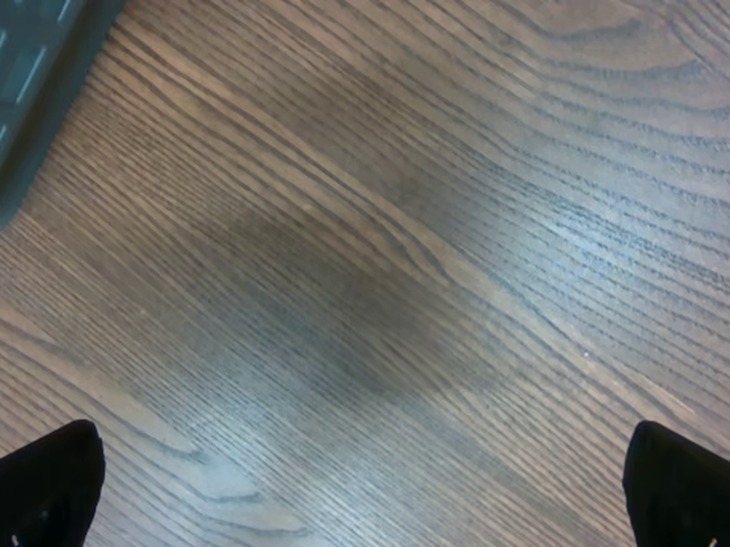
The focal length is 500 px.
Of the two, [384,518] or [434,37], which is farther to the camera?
[384,518]

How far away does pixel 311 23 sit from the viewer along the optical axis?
228mm

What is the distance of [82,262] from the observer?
10.07 inches

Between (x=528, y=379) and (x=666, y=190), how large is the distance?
0.344ft

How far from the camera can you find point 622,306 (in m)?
0.227

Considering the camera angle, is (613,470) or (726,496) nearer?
(726,496)

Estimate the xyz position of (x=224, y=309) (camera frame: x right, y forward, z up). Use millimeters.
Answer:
(-72, 250, -18)

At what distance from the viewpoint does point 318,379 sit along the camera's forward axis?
0.814ft

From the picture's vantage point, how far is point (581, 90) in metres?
0.219

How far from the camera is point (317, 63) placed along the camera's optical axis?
0.230m

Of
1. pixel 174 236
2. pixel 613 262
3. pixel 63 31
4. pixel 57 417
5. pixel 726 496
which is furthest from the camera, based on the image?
pixel 57 417

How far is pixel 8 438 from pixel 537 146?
12.71 inches

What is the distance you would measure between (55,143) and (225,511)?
8.39 inches

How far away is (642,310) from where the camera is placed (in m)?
0.227

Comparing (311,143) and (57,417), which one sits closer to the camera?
(311,143)

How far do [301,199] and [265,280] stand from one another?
4.4 centimetres

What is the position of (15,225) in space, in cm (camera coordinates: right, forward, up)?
(-18.6, 25.8, 2.6)

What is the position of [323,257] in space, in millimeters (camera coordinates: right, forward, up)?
(-20, 241, 8)

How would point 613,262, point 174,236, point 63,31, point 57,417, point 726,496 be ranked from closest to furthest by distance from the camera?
point 726,496
point 63,31
point 613,262
point 174,236
point 57,417

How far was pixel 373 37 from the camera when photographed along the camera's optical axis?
0.226 m

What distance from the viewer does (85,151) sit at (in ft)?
0.816

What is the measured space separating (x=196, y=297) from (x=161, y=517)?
12.7 cm

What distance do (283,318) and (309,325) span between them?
0.014 meters
